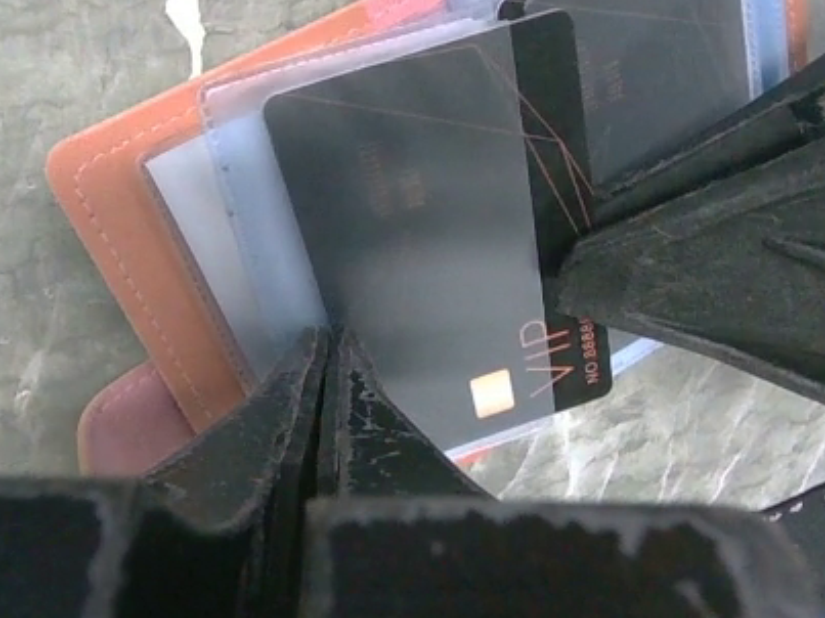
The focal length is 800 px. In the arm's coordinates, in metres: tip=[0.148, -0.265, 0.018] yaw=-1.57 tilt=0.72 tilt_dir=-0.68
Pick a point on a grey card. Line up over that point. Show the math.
Grey card: at (416, 219)
Going straight down, the gripper lands at: (339, 331)
Error right in the image ~ 0.009 m
Error up in the image ~ 0.026 m
Image right, in the arm's axes = (cos(yaw), sin(yaw)) = (cos(-1.57), sin(-1.57)) = (0.001, -1.000)
Image up, in the arm's axes = (-sin(yaw), cos(yaw)) = (1.000, 0.001)
Move = error right * image right + error up * image up = 0.009 * (0.001, -1.000) + 0.026 * (1.000, 0.001) = (0.026, -0.009) m
Goal = tip + move = (0.148, -0.265) + (0.026, -0.009) = (0.174, -0.274) m
Length of the move = sqrt(0.026**2 + (-0.009)**2) = 0.028 m
Lined up already (within 0.02 m)? 0.028 >= 0.02, so no
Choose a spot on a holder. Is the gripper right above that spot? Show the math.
Holder: at (121, 197)
Going straight down, the gripper lands at: (339, 331)
Error right in the image ~ -0.040 m
Error up in the image ~ 0.034 m
Image right, in the arm's axes = (cos(yaw), sin(yaw)) = (cos(-1.57), sin(-1.57)) = (0.001, -1.000)
Image up, in the arm's axes = (-sin(yaw), cos(yaw)) = (1.000, 0.001)
Move = error right * image right + error up * image up = -0.040 * (0.001, -1.000) + 0.034 * (1.000, 0.001) = (0.034, 0.040) m
Goal = tip + move = (0.148, -0.265) + (0.034, 0.040) = (0.182, -0.225) m
Length of the move = sqrt(0.034**2 + 0.040**2) = 0.052 m
Lined up (within 0.02 m)? 0.052 >= 0.02, so no
